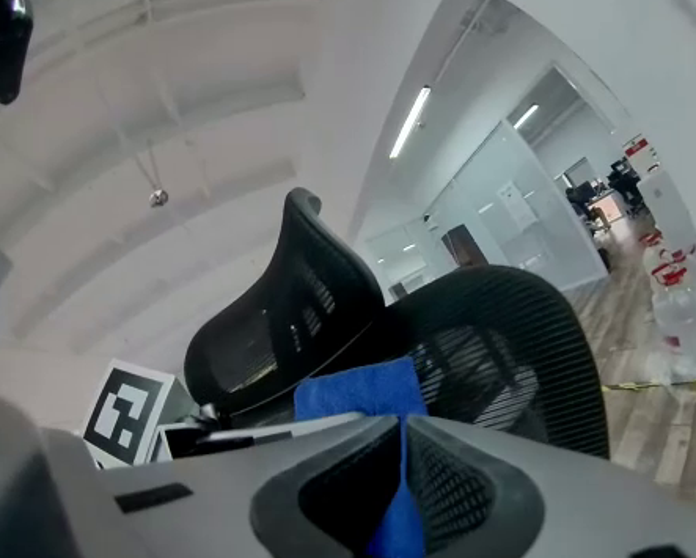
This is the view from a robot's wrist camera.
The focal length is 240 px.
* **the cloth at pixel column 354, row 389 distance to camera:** 0.16 metres
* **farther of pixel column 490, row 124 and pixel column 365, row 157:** Pixel column 490, row 124
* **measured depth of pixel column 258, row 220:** 4.27 metres
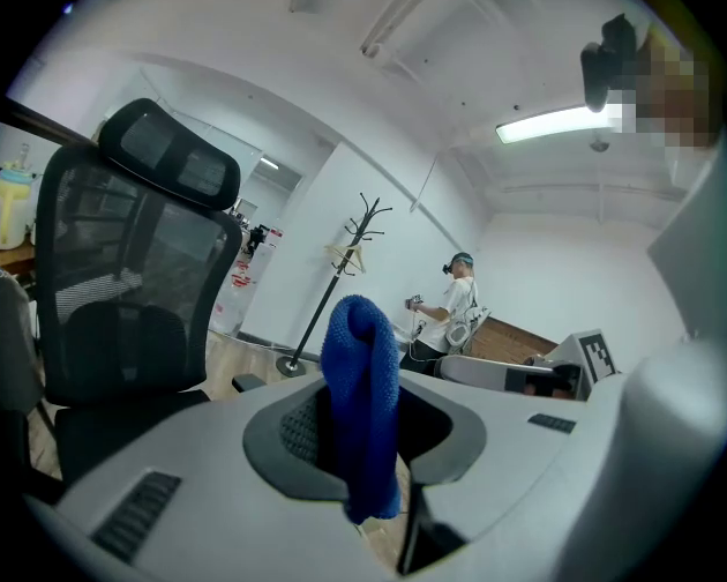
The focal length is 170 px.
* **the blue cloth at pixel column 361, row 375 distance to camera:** 0.08 metres
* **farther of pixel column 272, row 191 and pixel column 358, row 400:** Pixel column 272, row 191
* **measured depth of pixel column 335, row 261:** 1.59 metres
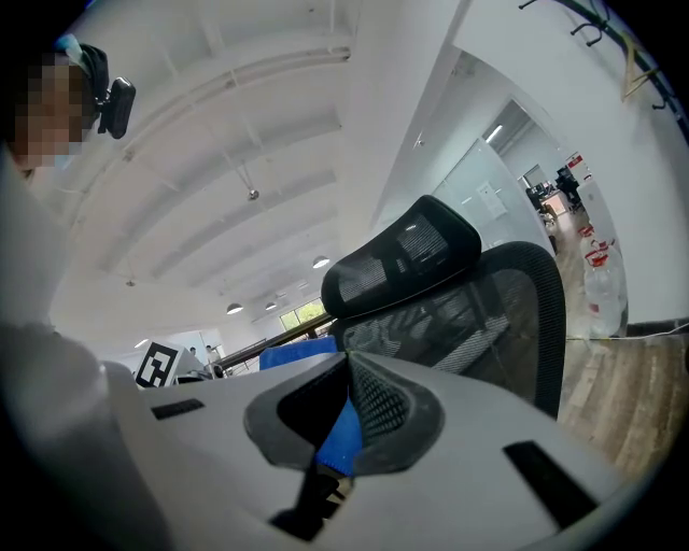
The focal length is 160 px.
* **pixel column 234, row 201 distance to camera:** 2.80 metres
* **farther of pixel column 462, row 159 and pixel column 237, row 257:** Pixel column 237, row 257
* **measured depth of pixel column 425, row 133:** 2.20 metres
